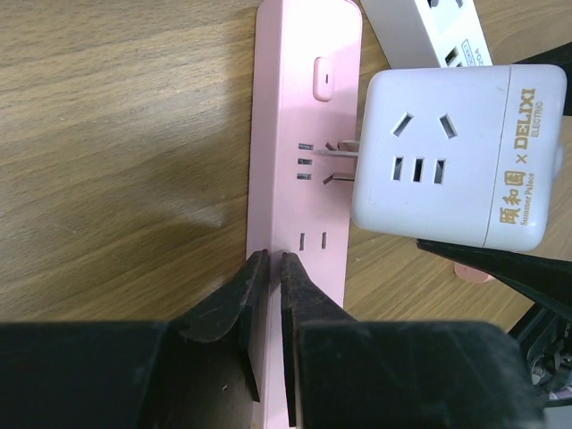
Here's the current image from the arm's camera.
the white power strip at column 422, row 33 along-axis distance ahead of gripper (millimeters): 109
the white power strip at column 422, row 33 lateral position vs fingertips (millimeters): 77 right
measured fingertip distance to the plug at column 461, row 155 (millimeters): 81
